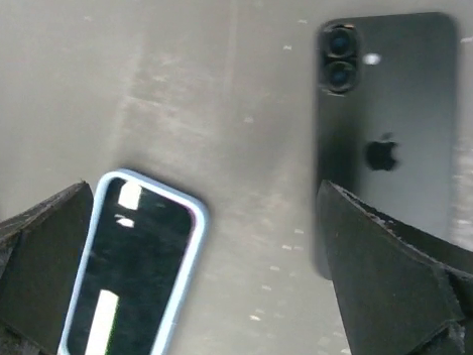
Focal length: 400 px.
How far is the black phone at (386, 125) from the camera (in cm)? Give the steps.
Actual size ≈ 7.0 cm
Opposite edges: (317, 125), (456, 125)
Size in the image = 456 - 317 = 139 px
Depth = focal length × actual size / size in the image = 400 × 7.0 / 139 = 20.1 cm
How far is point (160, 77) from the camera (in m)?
0.257
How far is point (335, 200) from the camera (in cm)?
13.2
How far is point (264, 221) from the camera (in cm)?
24.2
